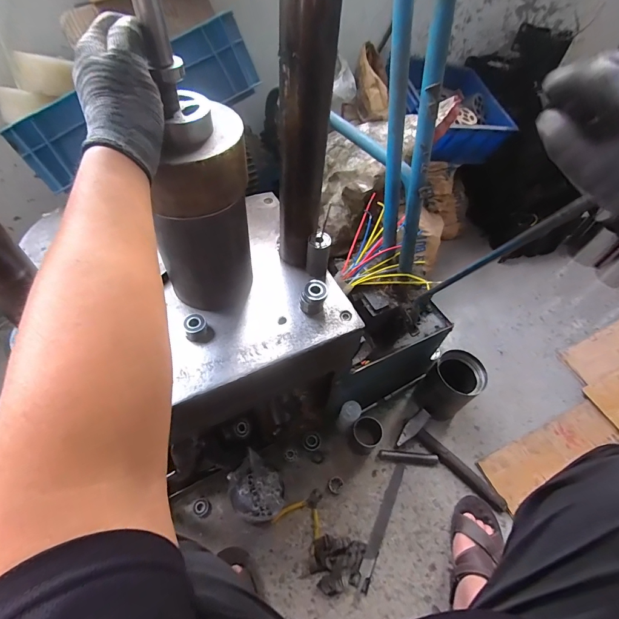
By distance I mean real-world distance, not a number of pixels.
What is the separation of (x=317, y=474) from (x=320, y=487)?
2.8 cm

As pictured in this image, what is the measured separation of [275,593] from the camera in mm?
697

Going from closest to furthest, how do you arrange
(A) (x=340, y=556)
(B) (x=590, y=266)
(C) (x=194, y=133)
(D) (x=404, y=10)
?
(C) (x=194, y=133), (D) (x=404, y=10), (A) (x=340, y=556), (B) (x=590, y=266)

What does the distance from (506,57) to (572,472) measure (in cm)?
143.3

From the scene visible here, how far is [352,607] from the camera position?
69.0 cm

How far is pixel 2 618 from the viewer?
0.440 ft

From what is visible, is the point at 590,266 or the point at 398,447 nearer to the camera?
the point at 398,447

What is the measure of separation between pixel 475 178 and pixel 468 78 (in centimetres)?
31.8

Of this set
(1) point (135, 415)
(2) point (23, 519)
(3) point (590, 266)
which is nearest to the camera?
(2) point (23, 519)

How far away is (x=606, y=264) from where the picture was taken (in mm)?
1251

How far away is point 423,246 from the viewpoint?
1099mm

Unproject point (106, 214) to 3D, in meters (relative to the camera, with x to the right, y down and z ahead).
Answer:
(-0.146, -0.068, 0.251)

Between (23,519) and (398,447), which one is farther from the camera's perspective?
(398,447)

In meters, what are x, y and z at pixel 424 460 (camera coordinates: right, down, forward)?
(0.283, 0.370, 0.851)

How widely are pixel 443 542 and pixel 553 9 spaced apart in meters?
1.780

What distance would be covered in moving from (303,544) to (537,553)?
48.6cm

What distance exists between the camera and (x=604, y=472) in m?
0.399

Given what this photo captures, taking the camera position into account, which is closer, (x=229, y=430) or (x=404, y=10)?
(x=404, y=10)

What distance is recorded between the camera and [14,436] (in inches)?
6.39

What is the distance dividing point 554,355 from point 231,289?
103.7cm

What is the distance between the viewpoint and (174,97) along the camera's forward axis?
0.362m

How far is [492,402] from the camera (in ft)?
3.194

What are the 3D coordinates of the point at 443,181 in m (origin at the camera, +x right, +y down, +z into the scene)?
(0.426, -0.408, 1.108)
